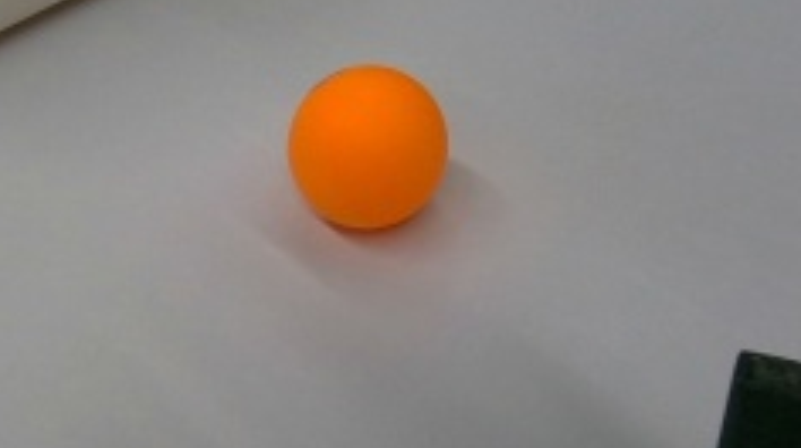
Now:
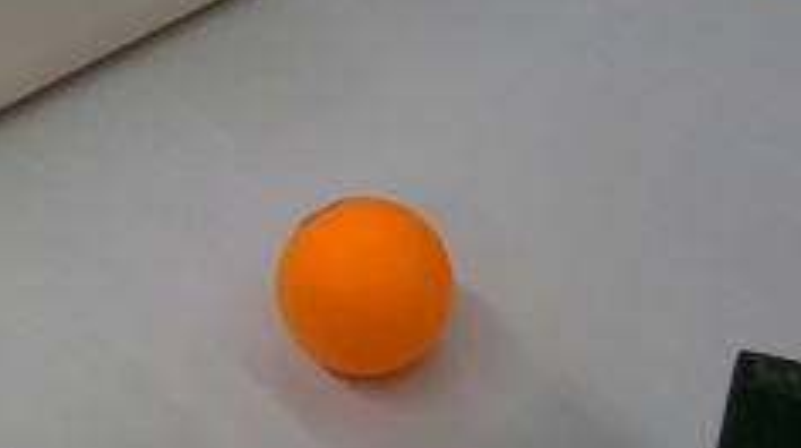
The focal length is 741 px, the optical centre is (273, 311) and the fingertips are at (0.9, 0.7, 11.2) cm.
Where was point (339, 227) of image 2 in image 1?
[345, 91]
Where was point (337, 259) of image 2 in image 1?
[342, 121]
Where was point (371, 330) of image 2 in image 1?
[372, 187]
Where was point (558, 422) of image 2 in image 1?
[546, 287]
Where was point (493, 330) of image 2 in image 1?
[485, 196]
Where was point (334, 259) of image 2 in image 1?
[339, 121]
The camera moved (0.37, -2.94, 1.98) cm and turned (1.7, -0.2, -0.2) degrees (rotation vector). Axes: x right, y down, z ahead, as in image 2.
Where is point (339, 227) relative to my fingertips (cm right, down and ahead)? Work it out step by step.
Match in image 1: (345, 91)
Lens distortion: small
With the camera's turn undone = (345, 91) rotated by (-1.7, 0.2, 0.2) degrees = (348, 115)
Shift in y = 115 - 227 = -112 px
Pixels from centre = 115 - 311 = -196 px
Depth = (focal length * move down - pixels from centre * move ahead) / shift = (741 * (-2.94) - (-196) * 1.98) / (-112) = (-2178.54 - (-388.08)) / (-112) = -1790.46 / (-112) = 16.0 cm
Right of the camera = (x - centre x) * depth / focal length = (339 - 273) * 16.0 / 741 = 1.4 cm
Down from the camera = (y - centre y) * depth / focal length = (227 - 311) * 16.0 / 741 = -1.8 cm
From the fingertips = (right, down, depth) - fingertips = (1.4, -1.8, 16.0) - (0.9, 0.7, 11.2) = (0.5, -2.5, 4.8) cm
If I closed now, would that point be between the fingertips? no
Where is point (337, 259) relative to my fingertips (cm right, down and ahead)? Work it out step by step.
Match in image 1: (342, 121)
Lens distortion: small
With the camera's turn undone = (342, 121) rotated by (-1.7, 0.2, 0.2) degrees = (345, 144)
Shift in y = 144 - 259 = -115 px
Pixels from centre = 144 - 311 = -167 px
Depth = (focal length * move down - pixels from centre * move ahead) / shift = (741 * (-2.94) - (-167) * 1.98) / (-115) = (-2178.54 - (-330.66)) / (-115) = -1847.88 / (-115) = 16.1 cm
Right of the camera = (x - centre x) * depth / focal length = (337 - 273) * 16.1 / 741 = 1.4 cm
Down from the camera = (y - centre y) * depth / focal length = (259 - 311) * 16.1 / 741 = -1.1 cm
From the fingertips = (right, down, depth) - fingertips = (1.4, -1.1, 16.1) - (0.9, 0.7, 11.2) = (0.5, -1.8, 4.9) cm
If I closed now, would that point be between the fingertips? no
